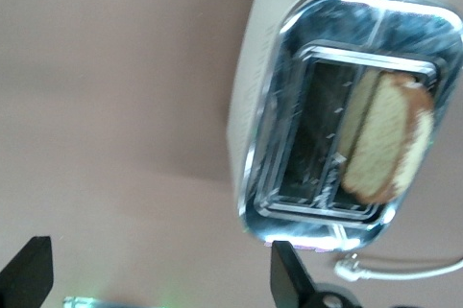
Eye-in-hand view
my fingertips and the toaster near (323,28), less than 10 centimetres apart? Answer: No
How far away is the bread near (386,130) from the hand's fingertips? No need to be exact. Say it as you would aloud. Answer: Twenty centimetres
